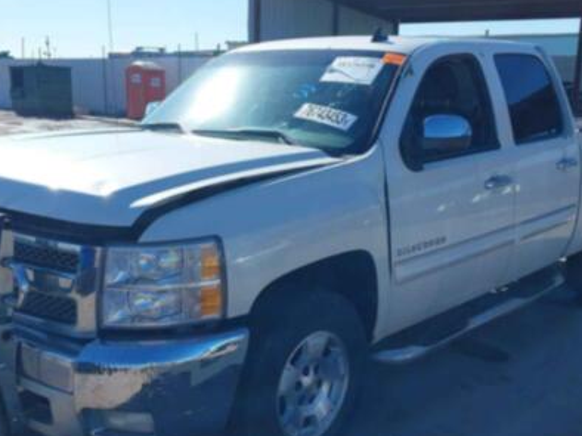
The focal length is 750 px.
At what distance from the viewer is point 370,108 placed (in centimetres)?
401

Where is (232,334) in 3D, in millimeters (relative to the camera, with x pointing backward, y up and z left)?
(-3011, -470, 235)

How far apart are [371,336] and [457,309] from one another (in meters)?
1.20

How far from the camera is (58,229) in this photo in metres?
2.96

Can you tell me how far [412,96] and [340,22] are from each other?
14.7 metres

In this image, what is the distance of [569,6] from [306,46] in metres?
15.8

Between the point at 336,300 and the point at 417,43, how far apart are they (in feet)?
5.65

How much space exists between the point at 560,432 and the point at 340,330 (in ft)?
4.95

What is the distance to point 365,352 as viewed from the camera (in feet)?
12.5

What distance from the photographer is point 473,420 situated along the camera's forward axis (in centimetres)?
426

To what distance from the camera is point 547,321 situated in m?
6.09

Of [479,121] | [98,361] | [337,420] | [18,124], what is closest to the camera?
[98,361]

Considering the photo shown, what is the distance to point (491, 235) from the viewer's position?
183 inches

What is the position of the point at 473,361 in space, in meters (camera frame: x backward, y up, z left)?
(-5.17, -0.99, -1.26)

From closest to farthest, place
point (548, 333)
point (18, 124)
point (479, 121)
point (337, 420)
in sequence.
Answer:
point (337, 420)
point (479, 121)
point (548, 333)
point (18, 124)

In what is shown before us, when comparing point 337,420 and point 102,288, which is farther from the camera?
point 337,420

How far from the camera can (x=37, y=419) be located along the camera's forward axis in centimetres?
302

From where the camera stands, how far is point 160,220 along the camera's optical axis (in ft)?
9.45

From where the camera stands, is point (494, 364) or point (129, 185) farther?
point (494, 364)

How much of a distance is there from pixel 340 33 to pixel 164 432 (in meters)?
16.3

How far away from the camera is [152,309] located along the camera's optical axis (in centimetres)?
292

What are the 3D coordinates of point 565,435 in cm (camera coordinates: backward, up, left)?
(-410, -120, -151)

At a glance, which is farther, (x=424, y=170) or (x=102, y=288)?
(x=424, y=170)
